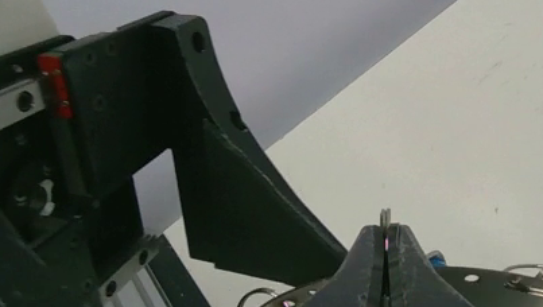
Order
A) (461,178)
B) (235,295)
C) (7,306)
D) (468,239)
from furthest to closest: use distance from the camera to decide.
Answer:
(235,295) → (461,178) → (468,239) → (7,306)

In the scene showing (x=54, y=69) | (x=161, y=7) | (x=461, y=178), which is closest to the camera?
(x=54, y=69)

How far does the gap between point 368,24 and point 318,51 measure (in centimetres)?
8.3

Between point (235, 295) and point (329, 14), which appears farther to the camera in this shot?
point (329, 14)

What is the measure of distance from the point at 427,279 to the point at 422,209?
0.50 metres

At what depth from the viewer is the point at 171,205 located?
781mm

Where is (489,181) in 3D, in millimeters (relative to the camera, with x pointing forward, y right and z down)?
(560, 221, 28)

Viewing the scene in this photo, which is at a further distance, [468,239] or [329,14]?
[329,14]

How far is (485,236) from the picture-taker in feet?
1.72

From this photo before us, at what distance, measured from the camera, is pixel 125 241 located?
241 mm

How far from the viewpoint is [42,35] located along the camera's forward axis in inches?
7.69

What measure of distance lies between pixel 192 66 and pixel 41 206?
0.07 metres

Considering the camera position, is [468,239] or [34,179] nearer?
[34,179]

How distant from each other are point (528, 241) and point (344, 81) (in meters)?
0.40

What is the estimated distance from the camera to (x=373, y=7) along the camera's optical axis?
79.1 centimetres

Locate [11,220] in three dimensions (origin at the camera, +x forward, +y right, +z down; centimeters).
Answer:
(18.8, -7.4, 2.0)

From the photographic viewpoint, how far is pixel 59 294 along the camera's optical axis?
0.15 m

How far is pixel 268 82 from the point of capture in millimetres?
776

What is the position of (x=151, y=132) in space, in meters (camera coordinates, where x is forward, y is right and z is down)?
(0.220, -0.041, -0.007)

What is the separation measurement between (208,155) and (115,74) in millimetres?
43

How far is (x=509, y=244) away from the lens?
0.51m

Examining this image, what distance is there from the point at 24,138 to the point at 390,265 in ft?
0.42

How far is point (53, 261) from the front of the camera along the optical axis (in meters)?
0.19
